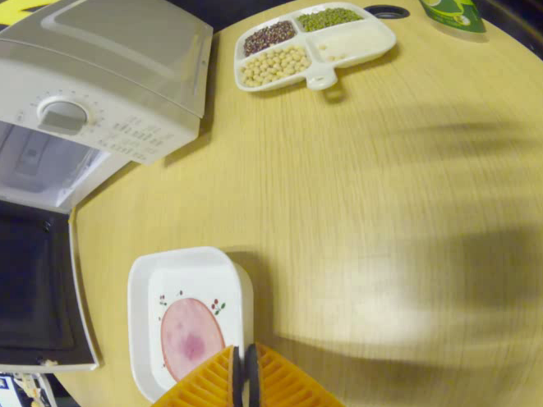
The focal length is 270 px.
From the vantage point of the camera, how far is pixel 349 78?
0.18 meters

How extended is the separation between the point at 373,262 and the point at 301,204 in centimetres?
6.3

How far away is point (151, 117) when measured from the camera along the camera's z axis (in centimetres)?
18.7

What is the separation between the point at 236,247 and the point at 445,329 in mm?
155

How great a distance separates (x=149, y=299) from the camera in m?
0.21

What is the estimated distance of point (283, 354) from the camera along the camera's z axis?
143 millimetres

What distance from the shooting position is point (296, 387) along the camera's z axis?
85mm

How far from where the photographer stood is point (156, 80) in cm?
19.8

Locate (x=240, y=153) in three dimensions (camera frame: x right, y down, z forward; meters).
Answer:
(-0.025, -0.049, 0.217)

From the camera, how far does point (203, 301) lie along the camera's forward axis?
17.2cm

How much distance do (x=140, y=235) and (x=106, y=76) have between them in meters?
0.20

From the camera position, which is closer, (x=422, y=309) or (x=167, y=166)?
(x=422, y=309)

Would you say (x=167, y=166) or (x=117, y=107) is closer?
(x=117, y=107)

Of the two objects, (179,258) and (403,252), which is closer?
(403,252)

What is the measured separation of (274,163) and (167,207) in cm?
12.5

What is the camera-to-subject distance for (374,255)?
0.14 meters

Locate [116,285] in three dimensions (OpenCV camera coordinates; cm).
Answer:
(-19.5, 11.2, 27.3)

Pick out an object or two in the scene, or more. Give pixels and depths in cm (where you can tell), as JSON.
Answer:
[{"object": "wooden table", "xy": [406, 190], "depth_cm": 13.9}, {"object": "divided white snack tray", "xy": [356, 40]}, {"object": "white square plate", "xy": [180, 285], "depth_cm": 19.1}, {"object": "white microwave", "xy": [94, 92], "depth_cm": 14.2}]
